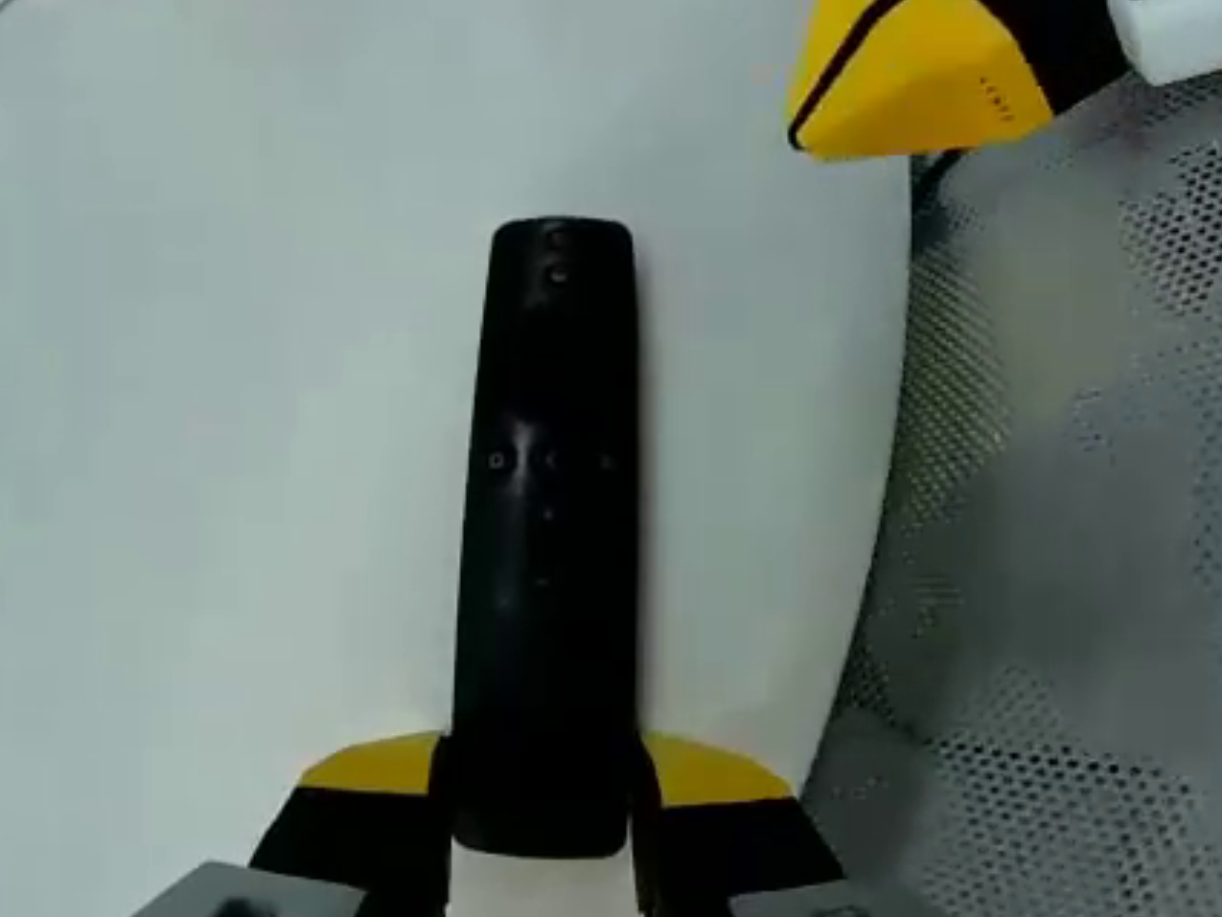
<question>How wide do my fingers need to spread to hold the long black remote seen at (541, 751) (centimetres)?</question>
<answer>3.5 centimetres or so.</answer>
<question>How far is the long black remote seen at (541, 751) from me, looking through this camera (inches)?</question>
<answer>The long black remote seen at (541, 751) sits about 4.0 inches away.</answer>
